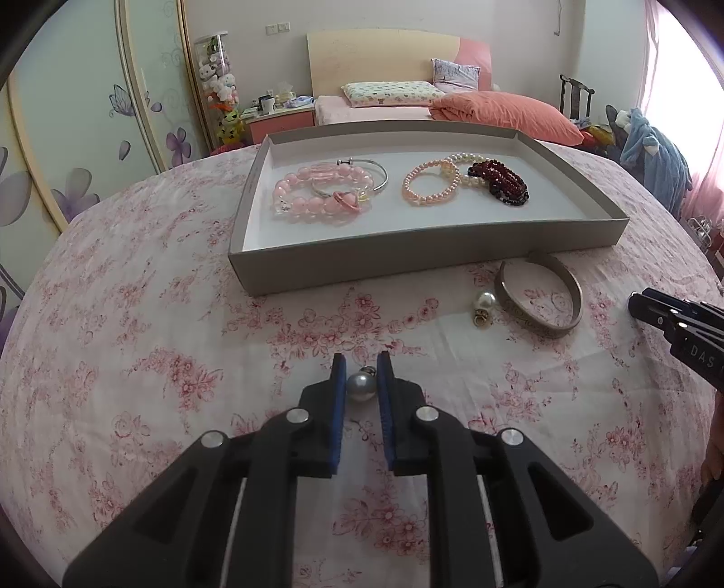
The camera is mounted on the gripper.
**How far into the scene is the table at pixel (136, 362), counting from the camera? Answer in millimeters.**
Roughly 128 mm from the viewpoint.

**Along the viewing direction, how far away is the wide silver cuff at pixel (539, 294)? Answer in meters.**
Depth: 0.153 m.

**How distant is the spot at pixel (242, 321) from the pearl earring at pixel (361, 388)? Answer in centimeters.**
Approximately 7.8 cm.

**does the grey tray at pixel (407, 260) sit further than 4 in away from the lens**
yes

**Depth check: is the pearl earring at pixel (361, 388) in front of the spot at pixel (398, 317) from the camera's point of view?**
yes

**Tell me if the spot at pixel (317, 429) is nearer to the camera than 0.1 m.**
yes

